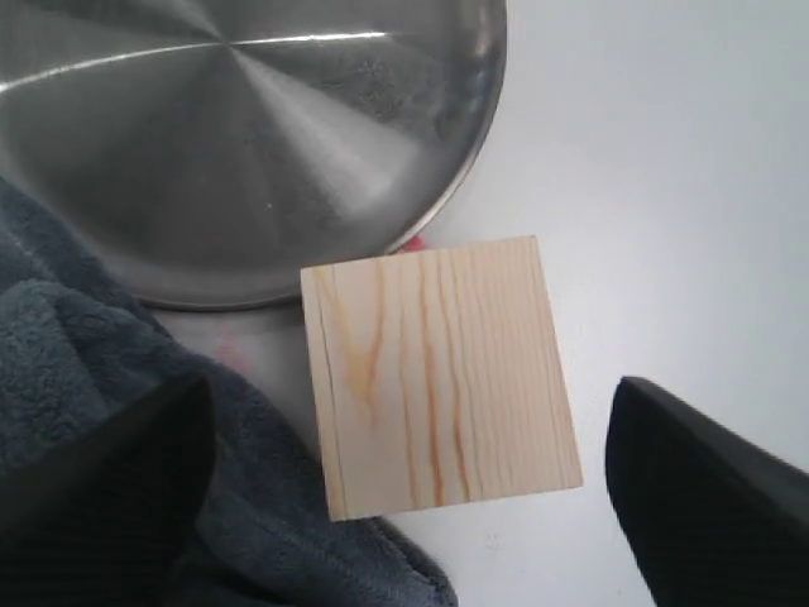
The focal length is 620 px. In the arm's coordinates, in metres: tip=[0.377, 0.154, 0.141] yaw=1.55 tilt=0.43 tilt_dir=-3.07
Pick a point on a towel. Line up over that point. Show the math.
Towel: pixel (257, 512)
Going straight down, the gripper lands at: (412, 402)
Offset right in the picture ≈ -0.059 m
Offset up in the picture ≈ -0.050 m
Picture right, in the arm's axes = (cos(yaw), sin(yaw)) = (cos(1.55), sin(1.55)) = (0.021, 1.000)
Picture up, in the arm's axes = (-sin(yaw), cos(yaw)) = (-1.000, 0.021)
Move = offset right × picture right + offset up × picture up = -0.059 × (0.021, 1.000) + (-0.050) × (-1.000, 0.021) = (0.049, -0.060) m
Target = tip + move = (0.377, 0.154) + (0.049, -0.060) = (0.426, 0.094) m
Length of the move = √(0.049² + (-0.060)²) = 0.077 m
Lined up to begin with (within 0.02 m)? 0.077 ≥ 0.02, so no
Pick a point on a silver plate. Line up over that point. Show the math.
Silver plate: pixel (225, 146)
Going straight down, the gripper lands at: (412, 402)
Offset right in the picture ≈ -0.089 m
Offset up in the picture ≈ 0.103 m
Picture right, in the arm's axes = (cos(yaw), sin(yaw)) = (cos(1.55), sin(1.55)) = (0.021, 1.000)
Picture up, in the arm's axes = (-sin(yaw), cos(yaw)) = (-1.000, 0.021)
Move = offset right × picture right + offset up × picture up = -0.089 × (0.021, 1.000) + 0.103 × (-1.000, 0.021) = (-0.105, -0.087) m
Target = tip + move = (0.377, 0.154) + (-0.105, -0.087) = (0.272, 0.067) m
Length of the move = √((-0.105)² + (-0.087)²) = 0.136 m
Lined up to begin with (within 0.02 m)? 0.136 ≥ 0.02, so no
